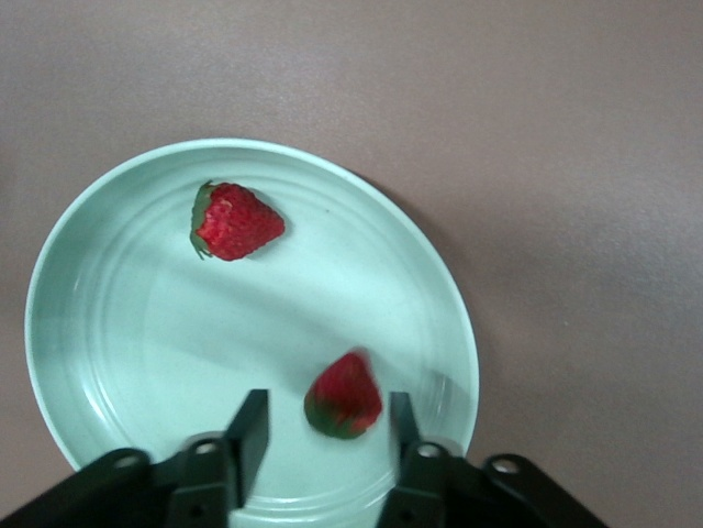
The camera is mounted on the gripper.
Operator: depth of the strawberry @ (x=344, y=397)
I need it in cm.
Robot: It's 17.8cm away.
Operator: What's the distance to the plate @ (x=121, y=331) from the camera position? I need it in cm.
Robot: Estimated at 20.3cm.
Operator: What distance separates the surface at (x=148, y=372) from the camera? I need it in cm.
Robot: It's 20.9cm away.
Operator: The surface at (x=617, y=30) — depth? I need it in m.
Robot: The depth is 0.156m.
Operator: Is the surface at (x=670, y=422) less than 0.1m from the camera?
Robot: no
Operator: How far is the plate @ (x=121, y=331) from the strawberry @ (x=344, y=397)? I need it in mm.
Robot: 113mm or so.
